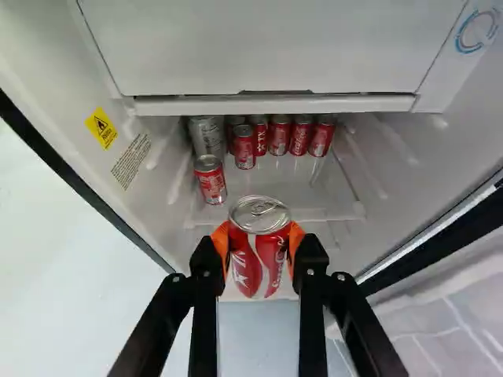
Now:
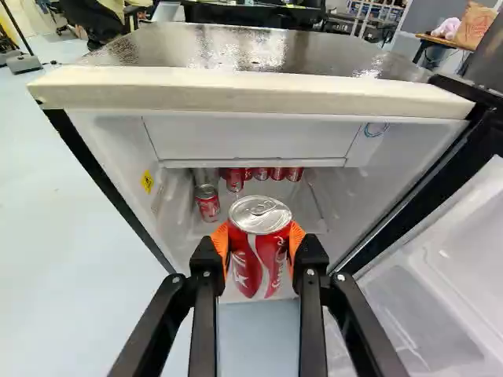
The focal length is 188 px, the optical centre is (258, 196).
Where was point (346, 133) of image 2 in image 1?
[428, 44]
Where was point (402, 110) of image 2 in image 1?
out of view
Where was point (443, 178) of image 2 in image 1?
out of view
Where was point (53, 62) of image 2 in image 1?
hidden
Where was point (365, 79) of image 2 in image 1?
out of view
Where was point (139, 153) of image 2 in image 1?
[80, 74]
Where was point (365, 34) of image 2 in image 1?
hidden
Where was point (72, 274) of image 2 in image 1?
[73, 264]
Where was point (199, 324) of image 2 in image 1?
on the gripper
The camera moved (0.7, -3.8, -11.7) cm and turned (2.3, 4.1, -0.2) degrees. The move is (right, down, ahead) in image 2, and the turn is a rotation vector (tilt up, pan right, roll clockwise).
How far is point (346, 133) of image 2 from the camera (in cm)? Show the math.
In image 1: (428, 44)
Lens distortion: too large to triangulate
Estimated depth ≈ 30.9 cm
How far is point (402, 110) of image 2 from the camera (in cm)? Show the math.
In image 1: out of view, so can't triangulate
Estimated depth ≈ 19.1 cm
